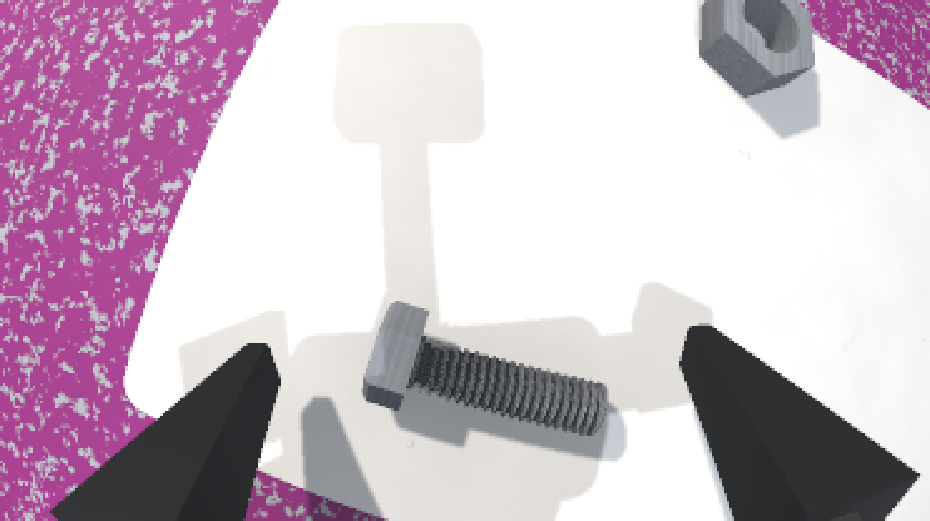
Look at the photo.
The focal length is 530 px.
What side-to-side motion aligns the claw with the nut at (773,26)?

11.4 cm right, more or less.

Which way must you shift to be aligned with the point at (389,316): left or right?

Pretty sure it's left.

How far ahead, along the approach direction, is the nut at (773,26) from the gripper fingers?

Looks like 8.3 cm.

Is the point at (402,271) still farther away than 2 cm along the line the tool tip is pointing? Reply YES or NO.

YES

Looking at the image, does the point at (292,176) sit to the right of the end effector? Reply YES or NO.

NO

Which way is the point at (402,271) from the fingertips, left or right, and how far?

About 2.2 cm left.

